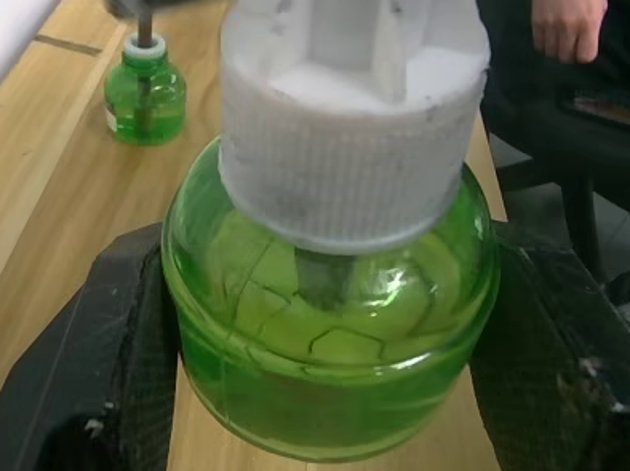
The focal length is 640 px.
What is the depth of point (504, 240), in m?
0.08
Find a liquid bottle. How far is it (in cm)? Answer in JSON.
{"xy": [331, 267], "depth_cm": 6.3}
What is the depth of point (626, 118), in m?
0.85
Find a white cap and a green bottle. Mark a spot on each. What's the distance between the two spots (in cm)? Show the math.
White cap: at (355, 47), depth ≈ 5.4 cm
Green bottle: at (323, 358), depth ≈ 6.6 cm
Gap across the image ≈ 3.0 cm
Depth gap = 6.6 - 5.4 = 1.2 cm
Straight-line distance = √(gap across the image² + depth gap²) = √(3.0² + 1.2²) = 3.2 cm
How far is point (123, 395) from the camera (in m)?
0.06
